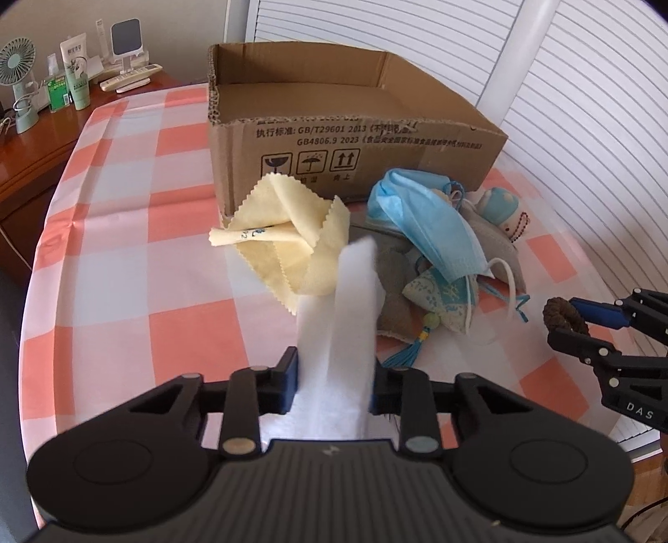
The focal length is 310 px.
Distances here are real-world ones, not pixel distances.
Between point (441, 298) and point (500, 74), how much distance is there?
0.422 m

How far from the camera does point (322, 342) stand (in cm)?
13.3

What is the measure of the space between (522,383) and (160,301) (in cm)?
24.5

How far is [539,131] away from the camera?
366mm

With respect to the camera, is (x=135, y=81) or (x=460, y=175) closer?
(x=460, y=175)

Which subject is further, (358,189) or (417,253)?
(358,189)

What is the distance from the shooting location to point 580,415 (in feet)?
0.561

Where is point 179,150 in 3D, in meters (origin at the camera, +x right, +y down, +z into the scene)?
(-0.143, -0.121, 0.252)

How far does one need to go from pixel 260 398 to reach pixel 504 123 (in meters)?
0.522

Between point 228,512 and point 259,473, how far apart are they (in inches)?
0.45

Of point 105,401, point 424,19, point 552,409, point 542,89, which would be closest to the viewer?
point 105,401

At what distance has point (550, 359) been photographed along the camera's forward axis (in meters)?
0.196

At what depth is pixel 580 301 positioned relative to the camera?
0.194 meters

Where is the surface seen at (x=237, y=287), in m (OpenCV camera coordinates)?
(-0.057, 0.005, 0.186)

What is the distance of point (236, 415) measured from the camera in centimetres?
6.9

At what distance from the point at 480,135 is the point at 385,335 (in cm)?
18.5

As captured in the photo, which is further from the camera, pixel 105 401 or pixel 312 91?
pixel 312 91

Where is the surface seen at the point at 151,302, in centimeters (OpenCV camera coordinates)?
(-10.9, 1.4, 16.7)

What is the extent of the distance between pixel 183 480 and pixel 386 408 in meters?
0.068

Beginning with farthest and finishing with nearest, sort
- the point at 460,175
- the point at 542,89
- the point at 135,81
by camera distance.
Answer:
the point at 135,81 > the point at 542,89 > the point at 460,175

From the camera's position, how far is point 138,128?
0.266m

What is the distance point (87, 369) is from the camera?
0.133 m

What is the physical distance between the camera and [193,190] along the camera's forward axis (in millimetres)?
225
